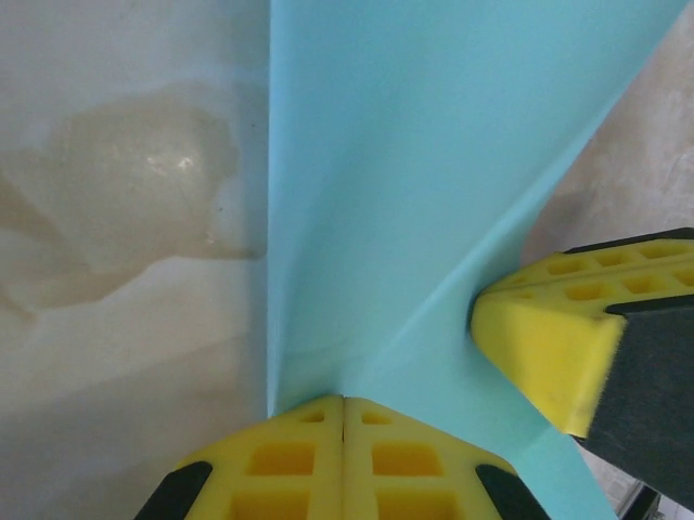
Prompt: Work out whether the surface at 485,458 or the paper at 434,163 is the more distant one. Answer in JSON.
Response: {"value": "paper at 434,163"}

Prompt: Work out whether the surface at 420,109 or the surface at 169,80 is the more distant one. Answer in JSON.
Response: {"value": "surface at 420,109"}

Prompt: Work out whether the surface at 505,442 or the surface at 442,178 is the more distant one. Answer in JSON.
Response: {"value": "surface at 505,442"}

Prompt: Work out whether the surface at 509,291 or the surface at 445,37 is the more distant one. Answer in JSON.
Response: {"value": "surface at 509,291"}

